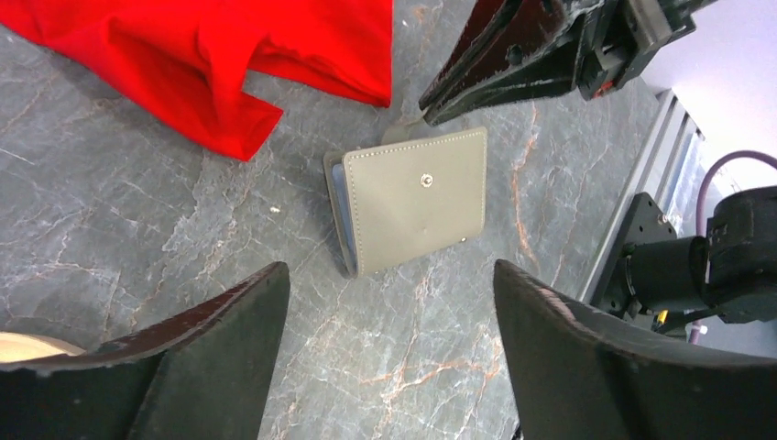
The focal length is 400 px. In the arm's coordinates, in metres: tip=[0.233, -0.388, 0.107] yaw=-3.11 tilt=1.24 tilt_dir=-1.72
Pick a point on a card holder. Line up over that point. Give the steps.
Card holder: at (406, 185)
Spot straight below the gripper: (314, 299)
Offset right in the image ≈ 0.039 m
Offset up in the image ≈ 0.062 m
Image right, in the arm's axes = (cos(yaw), sin(yaw)) = (cos(-3.11), sin(-3.11)) = (-1.000, -0.032)
Image up, in the arm's axes = (-sin(yaw), cos(yaw)) = (0.032, -1.000)
Move = offset right × image right + offset up × image up = 0.039 × (-1.000, -0.032) + 0.062 × (0.032, -1.000) = (-0.037, -0.063) m
New position = tip + move = (0.233, -0.388) + (-0.037, -0.063) = (0.196, -0.451) m
Length of the move = √((-0.037)² + (-0.063)²) = 0.073 m
Lined up before moving (within 0.02 m)? 0.073 ≥ 0.02, so no
